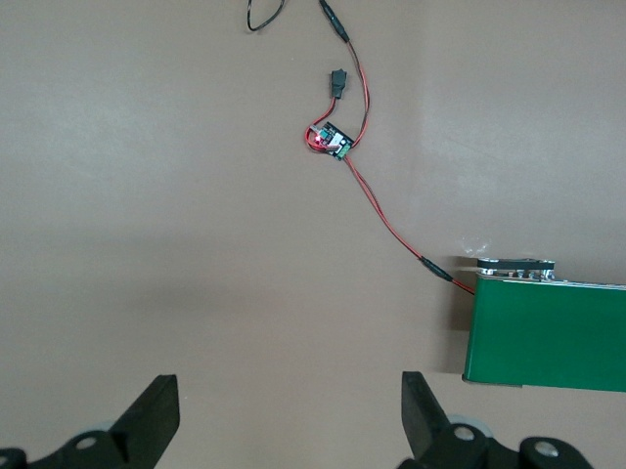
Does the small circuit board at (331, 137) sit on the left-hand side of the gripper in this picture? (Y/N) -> N
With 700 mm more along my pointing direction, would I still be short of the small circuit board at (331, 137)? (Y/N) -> N
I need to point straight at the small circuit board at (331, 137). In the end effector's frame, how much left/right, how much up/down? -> 31 mm to the right, 174 mm up
